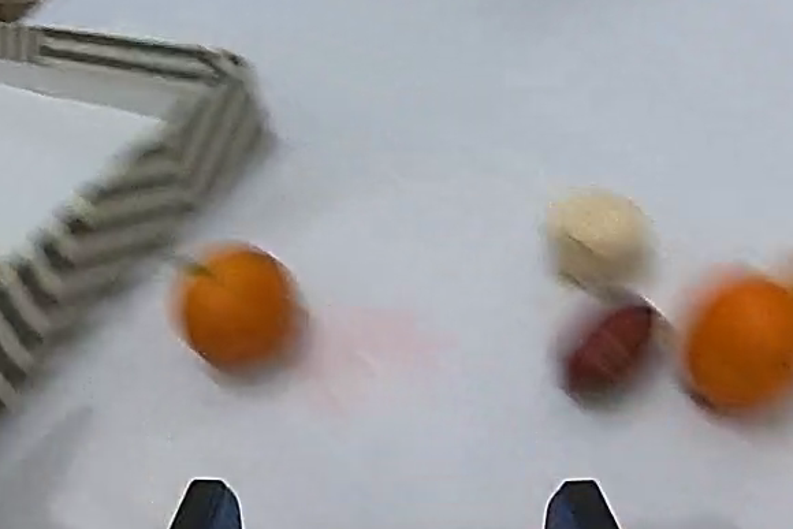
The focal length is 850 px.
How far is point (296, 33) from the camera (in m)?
0.35
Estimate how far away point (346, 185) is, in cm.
27.1
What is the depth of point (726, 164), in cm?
24.4
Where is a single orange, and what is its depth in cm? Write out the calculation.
Position in the image: (239, 304)
Edges: (218, 248), (259, 371)
Size in the image = √((259 - 218)² + (371 - 248)²) = 130 px
Physical size ≈ 3.4 cm
Distance from the camera = focal length × physical size / size in the image = 850 × 3.4 / 130 = 22.2 cm
